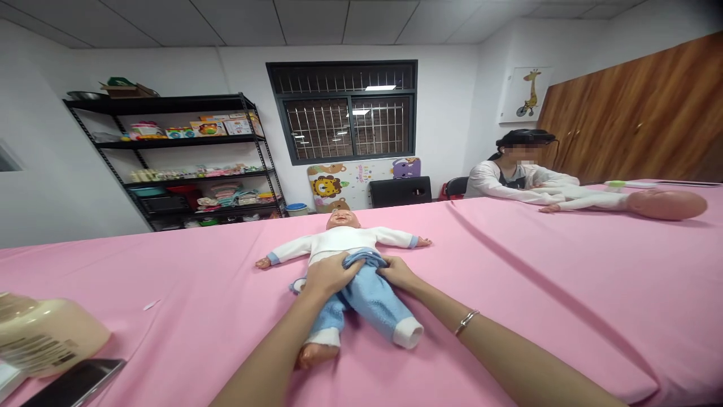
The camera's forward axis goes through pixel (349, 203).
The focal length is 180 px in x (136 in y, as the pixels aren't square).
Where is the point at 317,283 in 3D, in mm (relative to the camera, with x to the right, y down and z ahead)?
(-54, 180, 305)

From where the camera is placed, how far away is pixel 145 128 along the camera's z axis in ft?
6.165

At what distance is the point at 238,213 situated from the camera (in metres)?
2.408

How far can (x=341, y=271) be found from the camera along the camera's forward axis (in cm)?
32.4

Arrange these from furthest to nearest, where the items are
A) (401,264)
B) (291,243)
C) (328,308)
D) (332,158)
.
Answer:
(332,158) > (291,243) > (401,264) > (328,308)

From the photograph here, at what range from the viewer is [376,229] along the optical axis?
537 mm

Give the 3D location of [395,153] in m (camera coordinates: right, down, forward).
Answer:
(0.658, -0.946, 2.571)

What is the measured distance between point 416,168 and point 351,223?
7.847ft

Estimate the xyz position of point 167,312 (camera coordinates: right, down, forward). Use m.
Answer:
(-0.367, 0.293, 0.365)

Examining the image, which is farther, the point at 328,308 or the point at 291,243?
the point at 291,243

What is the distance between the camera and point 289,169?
229.2 cm

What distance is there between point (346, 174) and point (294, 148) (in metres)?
0.770

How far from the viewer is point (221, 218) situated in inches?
97.53

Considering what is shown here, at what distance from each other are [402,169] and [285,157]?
1576 mm

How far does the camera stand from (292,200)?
2.499 m

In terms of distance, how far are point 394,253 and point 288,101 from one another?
8.089 ft

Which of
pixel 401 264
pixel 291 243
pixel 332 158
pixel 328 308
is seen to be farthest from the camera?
pixel 332 158

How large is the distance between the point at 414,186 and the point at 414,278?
2373 millimetres

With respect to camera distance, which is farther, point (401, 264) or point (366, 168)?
point (366, 168)

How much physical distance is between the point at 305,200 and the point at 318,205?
204mm

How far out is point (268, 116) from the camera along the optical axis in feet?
6.774

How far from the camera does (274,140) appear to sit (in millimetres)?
2240
